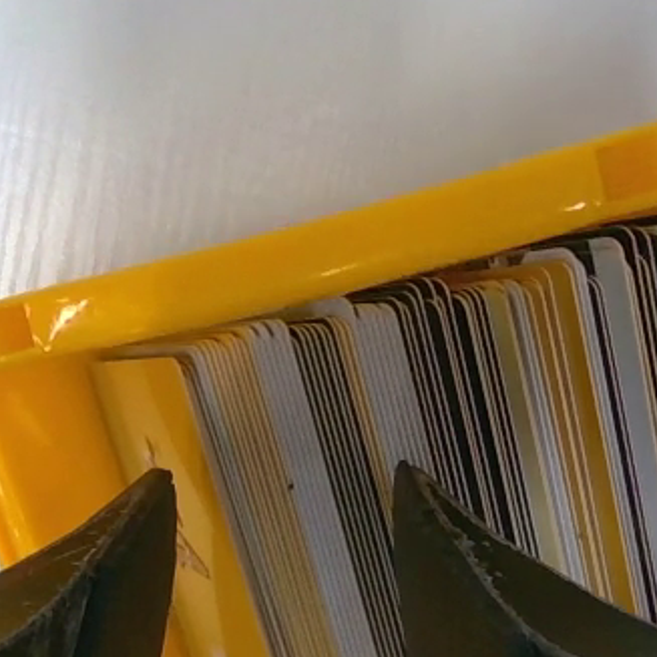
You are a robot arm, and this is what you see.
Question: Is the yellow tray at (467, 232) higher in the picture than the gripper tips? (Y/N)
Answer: Y

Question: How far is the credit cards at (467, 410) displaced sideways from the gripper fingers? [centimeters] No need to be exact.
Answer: right by 3

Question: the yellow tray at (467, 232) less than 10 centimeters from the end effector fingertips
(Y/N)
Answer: Y

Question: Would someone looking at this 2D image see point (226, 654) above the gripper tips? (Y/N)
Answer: N

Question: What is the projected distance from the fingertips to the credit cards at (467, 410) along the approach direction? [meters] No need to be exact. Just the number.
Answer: 0.01

